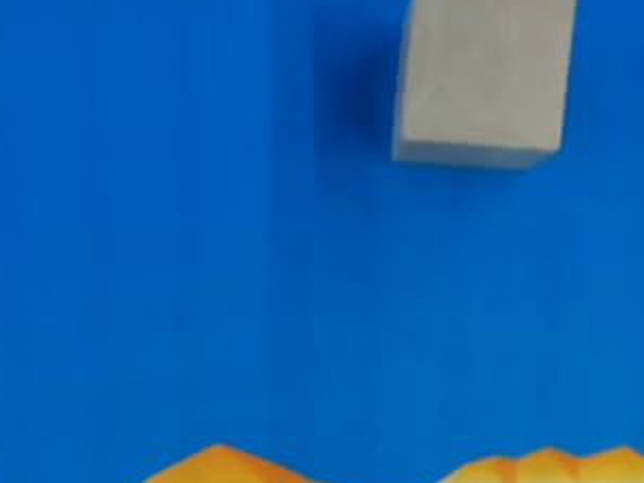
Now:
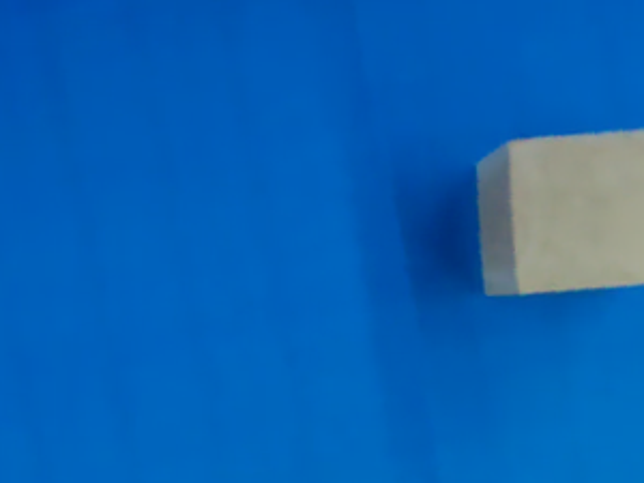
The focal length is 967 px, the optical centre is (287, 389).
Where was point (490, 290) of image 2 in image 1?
[394, 152]
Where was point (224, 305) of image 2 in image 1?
[127, 128]
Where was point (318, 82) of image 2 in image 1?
out of view
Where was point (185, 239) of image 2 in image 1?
[98, 54]
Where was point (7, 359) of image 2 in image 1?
out of view
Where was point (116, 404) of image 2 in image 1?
[7, 211]
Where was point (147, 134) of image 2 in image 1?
out of view
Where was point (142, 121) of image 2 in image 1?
out of view
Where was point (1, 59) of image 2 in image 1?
out of view
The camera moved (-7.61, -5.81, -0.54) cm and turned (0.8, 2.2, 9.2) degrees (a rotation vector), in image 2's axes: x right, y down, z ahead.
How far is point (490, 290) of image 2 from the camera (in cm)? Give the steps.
In image 1: (394, 152)
Lens distortion: small
Corrected for the turn = (394, 152) rotated by (-0.8, -2.2, -9.2) degrees = (319, 156)
Shift in x = 319 - 490 = -171 px
Pixels from centre = 319 - 287 = 32 px
Depth = (focal length * move right - pixels from centre * move ahead) / shift = (967 * (-7.61) - 32 * (-0.54)) / (-171) = (-7358.87 - (-17.28)) / (-171) = -7341.59 / (-171) = 42.9 cm
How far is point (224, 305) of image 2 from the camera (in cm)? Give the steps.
In image 1: (127, 128)
Lens distortion: small
Corrected for the turn = (127, 128) rotated by (-0.8, -2.2, -9.2) degrees = (50, 172)
Shift in x = 50 - 224 = -174 px
Pixels from centre = 50 - 287 = -237 px
Depth = (focal length * move right - pixels from centre * move ahead) / shift = (967 * (-7.61) - (-237) * (-0.54)) / (-174) = (-7358.87 - 127.98) / (-174) = -7486.85 / (-174) = 43.0 cm
